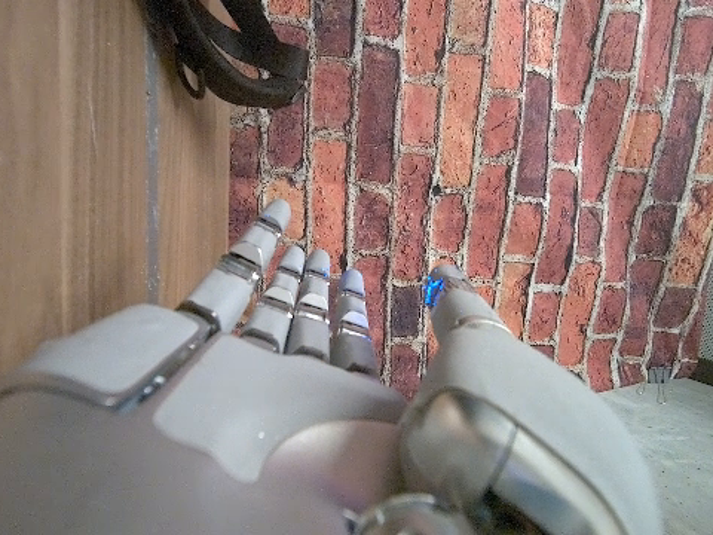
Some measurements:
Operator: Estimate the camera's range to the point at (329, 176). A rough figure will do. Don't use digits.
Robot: fifty-two centimetres
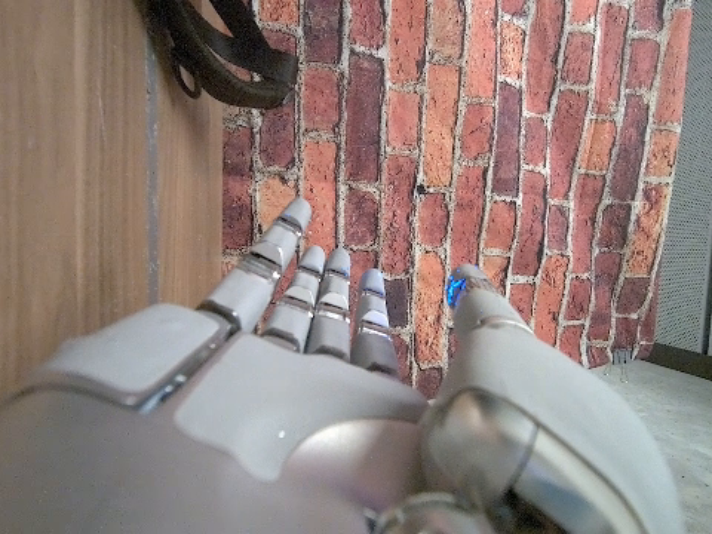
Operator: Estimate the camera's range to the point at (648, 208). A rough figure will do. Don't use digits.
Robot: sixty-seven centimetres
